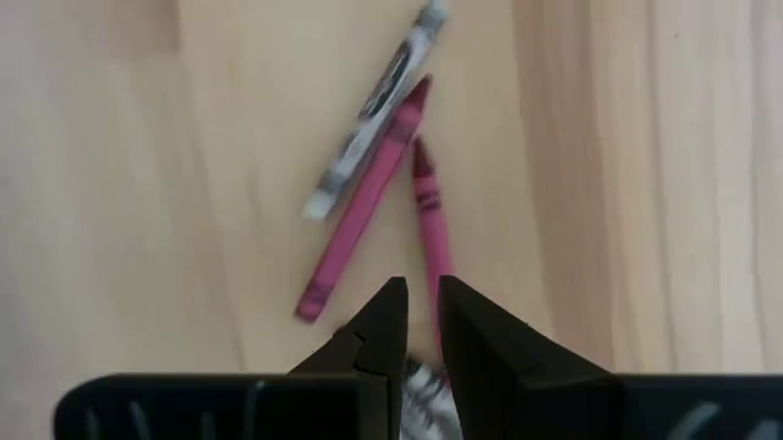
Operator: Distance between end-effector fingertips and the pink crayon at (406, 120), in inches? Tell me briefly.
Robot: Roughly 2 in.
